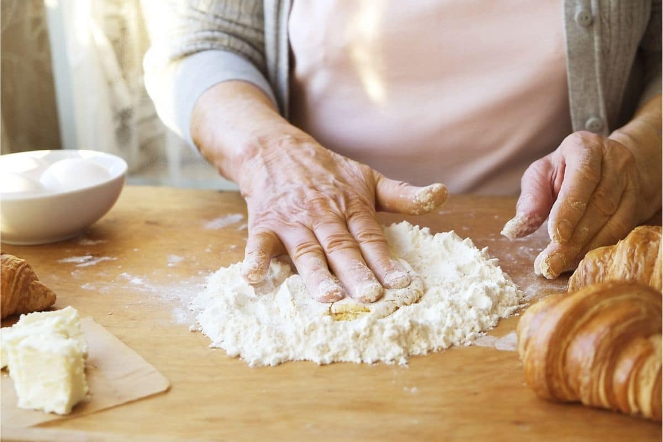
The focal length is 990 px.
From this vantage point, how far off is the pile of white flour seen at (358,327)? Depth: 77.5 centimeters.
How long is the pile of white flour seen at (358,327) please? close to 26.0 centimeters
